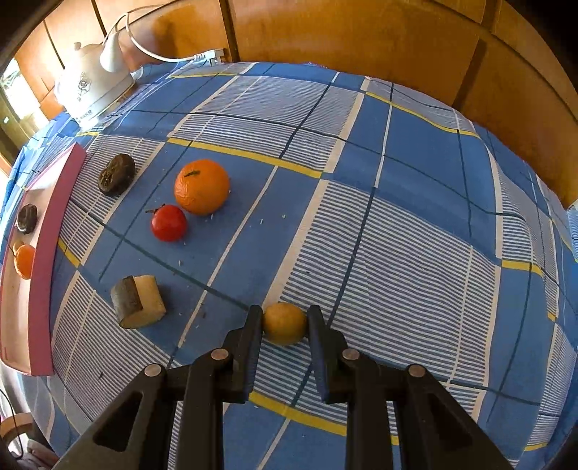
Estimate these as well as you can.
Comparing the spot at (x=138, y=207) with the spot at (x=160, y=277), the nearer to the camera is the spot at (x=160, y=277).
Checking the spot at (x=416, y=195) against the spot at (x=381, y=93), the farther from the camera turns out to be the spot at (x=381, y=93).
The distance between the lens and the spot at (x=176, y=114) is 21 cm.
